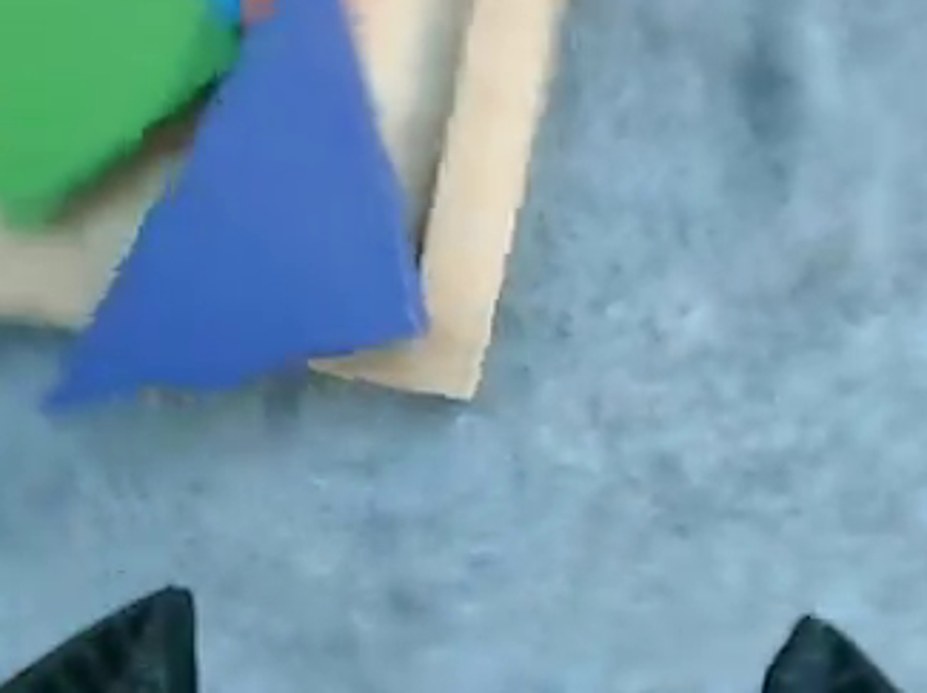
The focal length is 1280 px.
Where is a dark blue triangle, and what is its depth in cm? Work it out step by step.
Position in the image: (272, 260)
Edge pixels: (184, 165), (421, 297)
Size in the image = sqrt((421 - 184)**2 + (297 - 165)**2) = 271 px
True size ~ 3.1 cm
Distance = focal length * true size / size in the image = 1280 * 3.1 / 271 = 14.6 cm
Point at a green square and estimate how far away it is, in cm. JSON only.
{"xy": [44, 18], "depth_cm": 15.1}
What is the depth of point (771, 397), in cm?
16.7
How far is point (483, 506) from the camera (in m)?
0.174
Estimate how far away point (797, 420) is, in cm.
16.8
